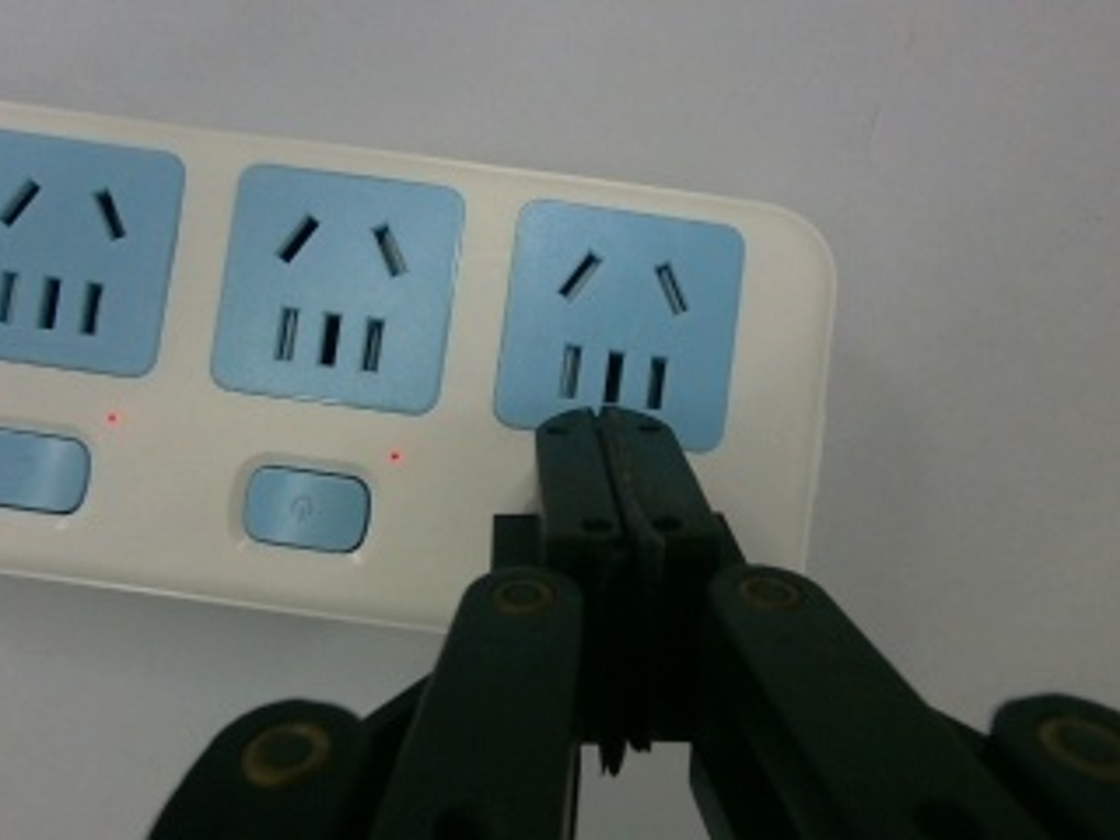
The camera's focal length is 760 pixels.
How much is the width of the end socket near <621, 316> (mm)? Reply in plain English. The end socket near <621, 316> is approximately 34 mm in width.
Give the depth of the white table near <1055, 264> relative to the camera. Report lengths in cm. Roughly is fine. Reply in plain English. The distance from the camera to the white table near <1055, 264> is 14 cm.
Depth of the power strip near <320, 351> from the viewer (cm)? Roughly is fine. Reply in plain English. The power strip near <320, 351> sits 11 cm from the camera.
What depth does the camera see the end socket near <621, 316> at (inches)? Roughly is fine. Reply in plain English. The estimated depth of the end socket near <621, 316> from the camera is 4 in.
